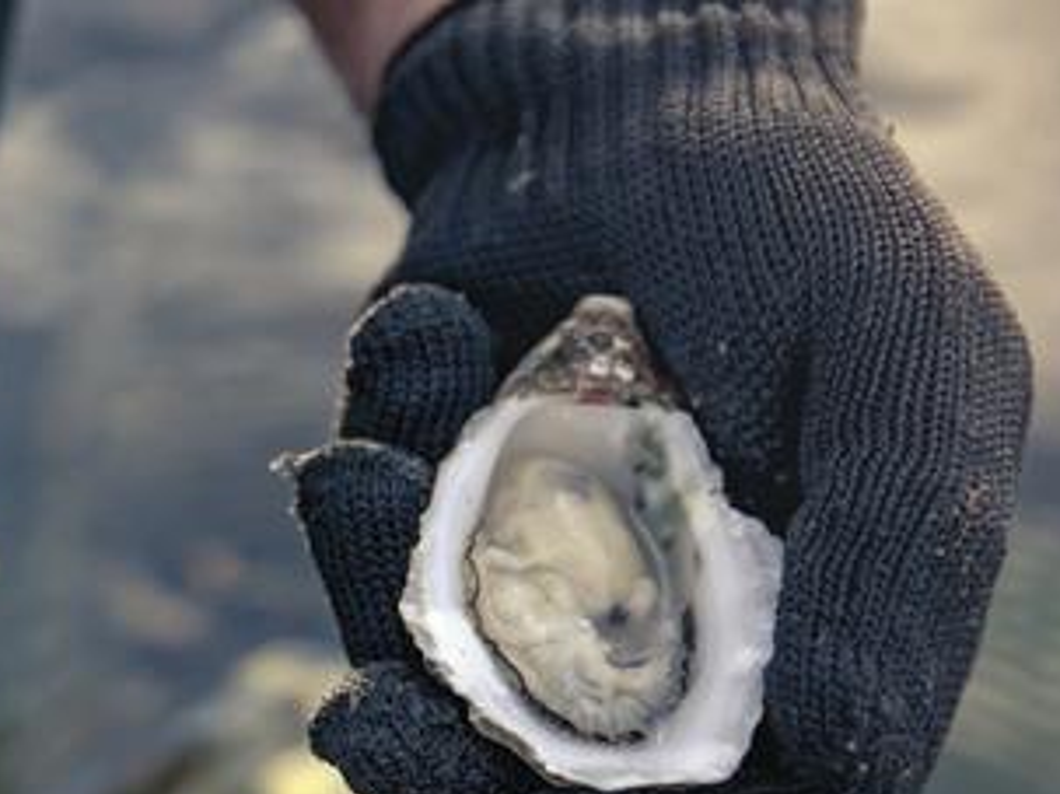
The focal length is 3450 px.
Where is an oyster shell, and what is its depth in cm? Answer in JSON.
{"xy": [596, 571], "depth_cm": 61.2}
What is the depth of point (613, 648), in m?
0.605
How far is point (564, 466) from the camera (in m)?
0.620
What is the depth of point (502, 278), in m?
0.602
